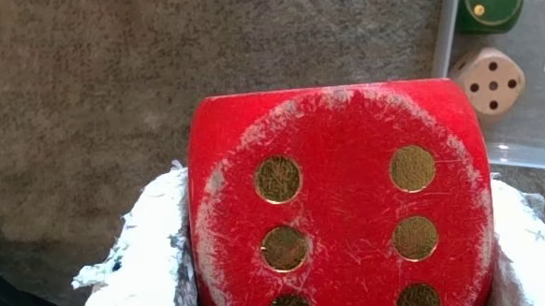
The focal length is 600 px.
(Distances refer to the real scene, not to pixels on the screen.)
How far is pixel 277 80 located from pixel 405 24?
12.1 centimetres

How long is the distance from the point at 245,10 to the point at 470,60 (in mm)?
196

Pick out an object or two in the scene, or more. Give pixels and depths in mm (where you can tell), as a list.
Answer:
- beige die (492,80): 494 mm
- red die (339,228)

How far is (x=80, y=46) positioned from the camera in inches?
21.54

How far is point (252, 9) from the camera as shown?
543 mm

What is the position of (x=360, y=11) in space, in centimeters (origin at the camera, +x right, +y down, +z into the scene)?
(7.7, -12.1, 54.1)

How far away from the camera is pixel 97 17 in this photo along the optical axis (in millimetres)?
545

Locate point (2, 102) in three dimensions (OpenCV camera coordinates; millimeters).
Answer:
(-243, -44, 553)

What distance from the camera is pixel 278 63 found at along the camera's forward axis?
546mm

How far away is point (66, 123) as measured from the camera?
1.819 ft

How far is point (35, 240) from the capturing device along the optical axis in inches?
22.27

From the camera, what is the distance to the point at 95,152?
1.826ft

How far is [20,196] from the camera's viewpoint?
562 millimetres

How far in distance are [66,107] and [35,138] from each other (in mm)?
41

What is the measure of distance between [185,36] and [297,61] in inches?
3.93
